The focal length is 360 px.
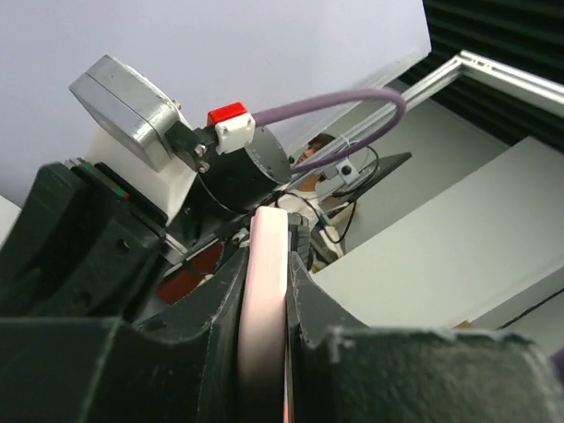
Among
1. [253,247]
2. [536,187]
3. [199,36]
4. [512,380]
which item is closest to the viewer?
[512,380]

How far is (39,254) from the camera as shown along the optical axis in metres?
0.180

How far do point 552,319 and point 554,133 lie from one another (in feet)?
4.101

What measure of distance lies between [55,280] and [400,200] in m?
2.904

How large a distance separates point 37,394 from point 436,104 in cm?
384.5

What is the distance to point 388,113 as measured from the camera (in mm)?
825

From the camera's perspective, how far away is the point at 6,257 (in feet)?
0.584

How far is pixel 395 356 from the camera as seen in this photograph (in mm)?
32

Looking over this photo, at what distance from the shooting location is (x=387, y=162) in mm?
784

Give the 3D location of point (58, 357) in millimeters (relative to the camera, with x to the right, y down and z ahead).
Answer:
(-20, 13, 32)

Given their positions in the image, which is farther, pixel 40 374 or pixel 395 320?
pixel 395 320

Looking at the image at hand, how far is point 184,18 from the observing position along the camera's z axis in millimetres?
651

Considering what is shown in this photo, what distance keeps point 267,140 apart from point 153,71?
0.528 metres

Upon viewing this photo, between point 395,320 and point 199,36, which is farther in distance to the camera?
point 395,320

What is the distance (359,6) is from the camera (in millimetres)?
769

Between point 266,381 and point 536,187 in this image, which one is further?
point 536,187

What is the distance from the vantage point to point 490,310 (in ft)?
6.979

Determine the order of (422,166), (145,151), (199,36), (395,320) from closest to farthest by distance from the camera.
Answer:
(145,151), (199,36), (395,320), (422,166)

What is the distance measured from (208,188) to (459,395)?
0.227 meters

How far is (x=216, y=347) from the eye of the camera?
6.5cm

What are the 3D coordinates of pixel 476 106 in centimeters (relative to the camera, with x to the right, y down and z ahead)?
(164.1, -88.2, 304.6)

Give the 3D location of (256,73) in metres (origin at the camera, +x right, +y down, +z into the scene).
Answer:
(-0.055, -0.292, 0.770)

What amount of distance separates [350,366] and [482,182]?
119.02 inches
